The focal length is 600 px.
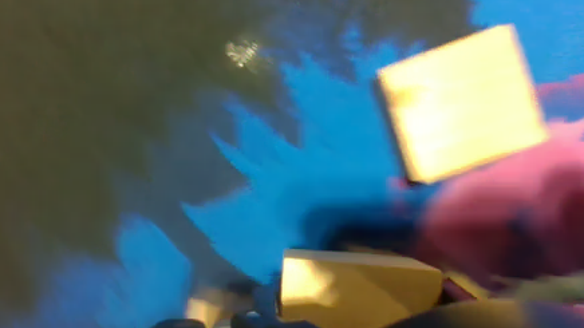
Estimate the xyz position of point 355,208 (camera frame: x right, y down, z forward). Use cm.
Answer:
(3.1, 2.1, 29.6)

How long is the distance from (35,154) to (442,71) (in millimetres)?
193

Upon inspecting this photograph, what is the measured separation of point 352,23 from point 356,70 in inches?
0.87

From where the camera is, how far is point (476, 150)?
9.68 inches

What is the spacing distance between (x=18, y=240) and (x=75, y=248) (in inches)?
1.15

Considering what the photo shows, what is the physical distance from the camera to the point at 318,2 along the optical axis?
0.29 m

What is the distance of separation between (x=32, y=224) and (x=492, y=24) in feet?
0.79

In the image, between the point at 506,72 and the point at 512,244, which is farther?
the point at 512,244

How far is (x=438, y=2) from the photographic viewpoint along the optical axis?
0.29m

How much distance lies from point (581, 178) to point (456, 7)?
0.10 metres

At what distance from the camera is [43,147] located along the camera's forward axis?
290 millimetres

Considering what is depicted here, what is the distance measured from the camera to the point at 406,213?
29.6cm

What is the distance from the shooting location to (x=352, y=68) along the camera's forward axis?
290 mm

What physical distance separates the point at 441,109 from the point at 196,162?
118 mm

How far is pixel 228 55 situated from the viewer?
0.945 feet

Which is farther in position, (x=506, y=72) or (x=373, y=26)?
(x=373, y=26)

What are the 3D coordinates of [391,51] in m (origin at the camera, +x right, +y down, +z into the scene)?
(0.047, -0.053, 0.290)

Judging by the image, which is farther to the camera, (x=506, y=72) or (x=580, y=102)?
(x=580, y=102)

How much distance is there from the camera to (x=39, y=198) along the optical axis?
0.959 ft

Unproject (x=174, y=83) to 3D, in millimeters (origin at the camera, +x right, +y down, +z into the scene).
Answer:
(-57, -39, 289)

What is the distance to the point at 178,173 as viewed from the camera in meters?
0.29
